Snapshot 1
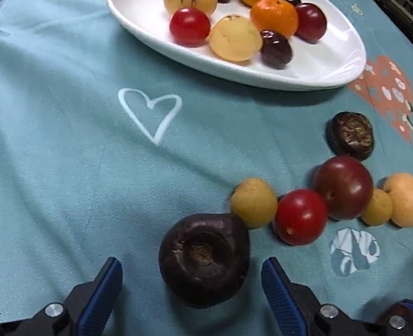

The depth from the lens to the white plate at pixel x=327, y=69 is 20 centimetres.
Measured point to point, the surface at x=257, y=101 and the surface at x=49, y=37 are 20 centimetres apart.
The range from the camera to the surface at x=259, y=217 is 13 centimetres.
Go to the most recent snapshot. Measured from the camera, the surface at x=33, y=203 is 12 centimetres away.
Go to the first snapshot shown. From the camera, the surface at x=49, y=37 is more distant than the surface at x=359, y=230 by 3 centimetres.
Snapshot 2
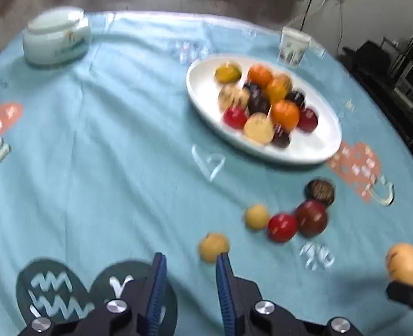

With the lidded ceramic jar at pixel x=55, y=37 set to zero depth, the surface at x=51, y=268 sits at -15 centimetres.
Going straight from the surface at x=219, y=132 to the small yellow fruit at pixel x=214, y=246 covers 15 centimetres.
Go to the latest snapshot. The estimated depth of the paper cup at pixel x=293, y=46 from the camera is 50 centimetres.
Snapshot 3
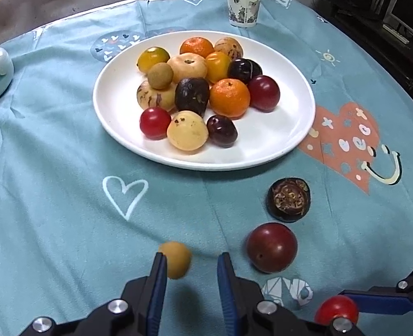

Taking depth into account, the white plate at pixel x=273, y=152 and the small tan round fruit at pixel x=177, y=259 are 13 centimetres apart.
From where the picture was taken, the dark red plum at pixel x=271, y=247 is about 17 centimetres away.
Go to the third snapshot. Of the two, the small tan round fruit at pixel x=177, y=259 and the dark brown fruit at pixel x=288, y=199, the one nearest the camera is the small tan round fruit.
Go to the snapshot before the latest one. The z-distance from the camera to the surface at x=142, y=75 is 38 centimetres.
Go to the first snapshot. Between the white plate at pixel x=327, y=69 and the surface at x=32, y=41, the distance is 28 centimetres.
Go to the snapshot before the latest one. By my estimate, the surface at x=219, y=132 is 31 centimetres from the camera.
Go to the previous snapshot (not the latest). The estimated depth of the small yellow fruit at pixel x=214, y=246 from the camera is 21 centimetres.
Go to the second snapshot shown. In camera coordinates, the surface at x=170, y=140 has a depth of 30 centimetres.
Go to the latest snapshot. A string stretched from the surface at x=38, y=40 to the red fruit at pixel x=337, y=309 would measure 64 centimetres.
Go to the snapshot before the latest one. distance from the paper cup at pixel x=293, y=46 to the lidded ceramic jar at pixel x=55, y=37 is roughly 48 centimetres
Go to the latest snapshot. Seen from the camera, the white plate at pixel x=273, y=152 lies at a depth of 22 centimetres.
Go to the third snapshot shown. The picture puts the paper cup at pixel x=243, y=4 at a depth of 39 centimetres.
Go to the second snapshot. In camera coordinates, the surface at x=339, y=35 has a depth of 114 centimetres.
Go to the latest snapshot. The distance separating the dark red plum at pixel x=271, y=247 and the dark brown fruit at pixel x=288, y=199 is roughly 5 centimetres.
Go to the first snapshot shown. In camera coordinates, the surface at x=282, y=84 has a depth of 15 centimetres.
